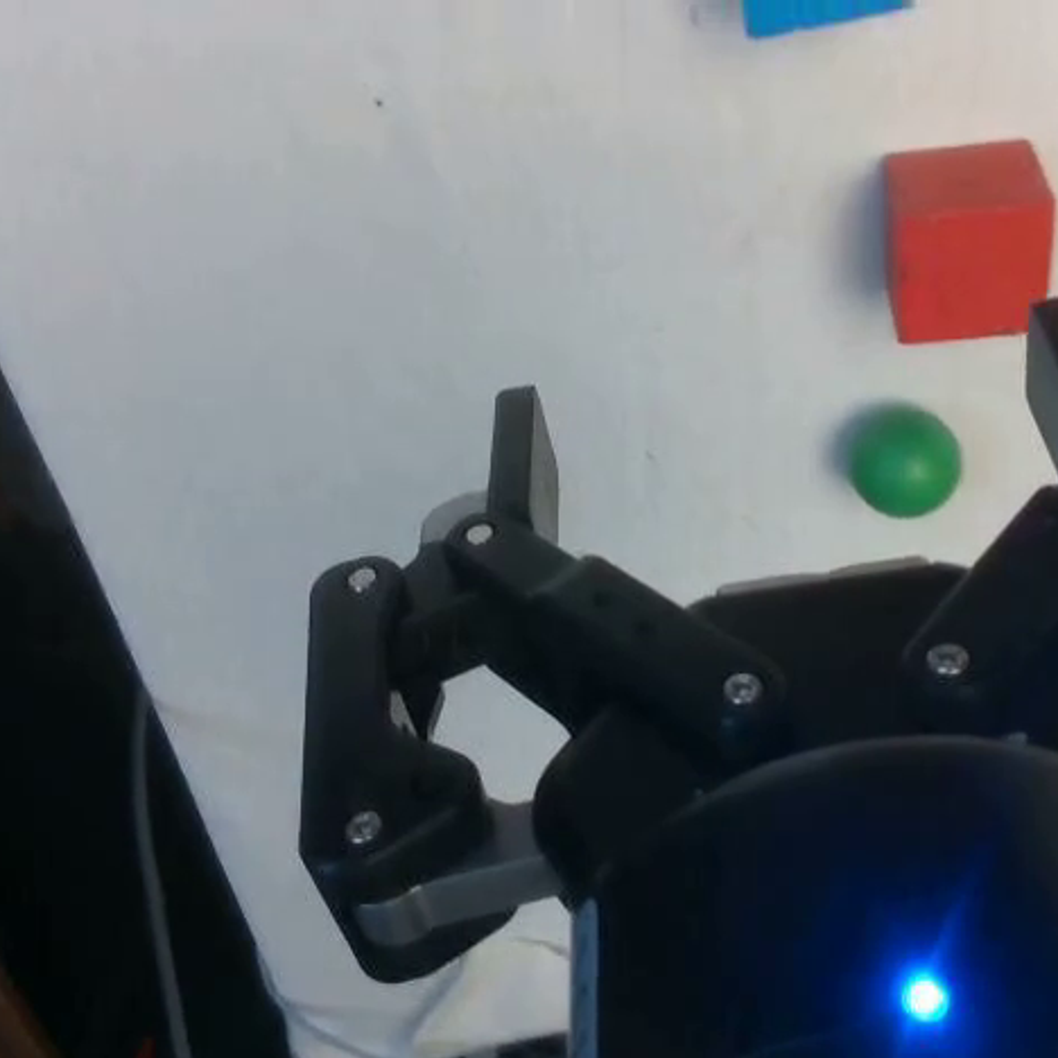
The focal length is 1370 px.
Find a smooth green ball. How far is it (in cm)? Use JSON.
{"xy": [907, 451], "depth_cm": 52.6}
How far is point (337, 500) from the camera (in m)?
0.597
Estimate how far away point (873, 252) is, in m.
0.507
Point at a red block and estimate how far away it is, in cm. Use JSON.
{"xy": [970, 209], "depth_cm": 44.6}
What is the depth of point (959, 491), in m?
0.575
